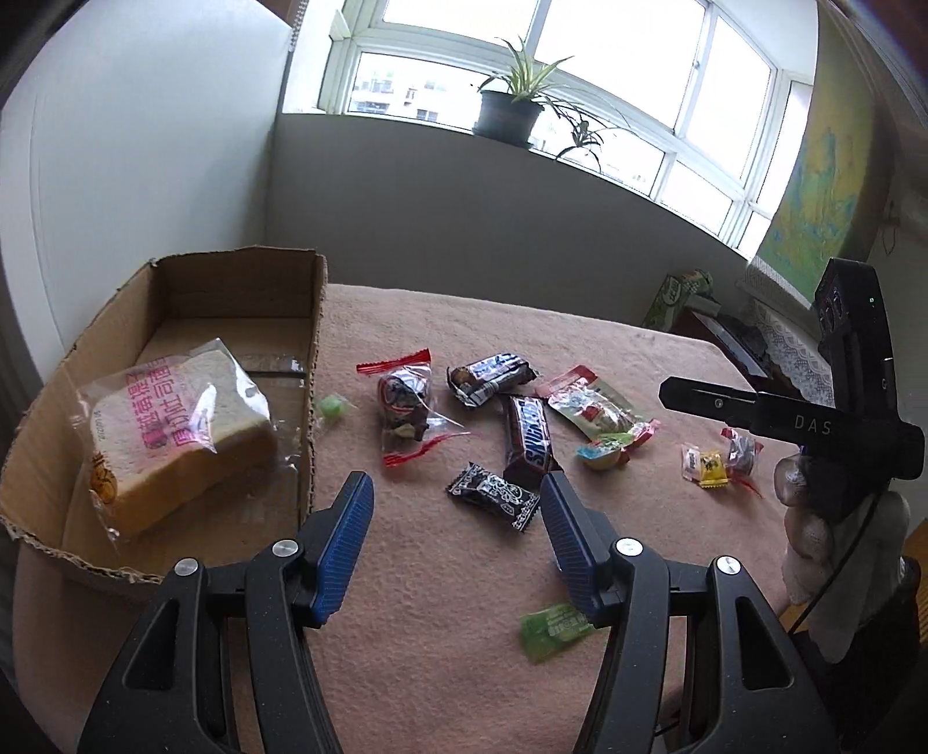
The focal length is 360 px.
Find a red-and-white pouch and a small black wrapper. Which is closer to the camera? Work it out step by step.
Red-and-white pouch: at (586, 400), depth ~ 28.8 cm
Small black wrapper: at (493, 493), depth ~ 19.3 cm
Depths: 19.3 < 28.8
Closer: small black wrapper
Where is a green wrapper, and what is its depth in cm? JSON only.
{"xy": [554, 629], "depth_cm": 14.1}
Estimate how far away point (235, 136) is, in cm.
37.0
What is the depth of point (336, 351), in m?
0.273
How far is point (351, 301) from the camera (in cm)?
32.9
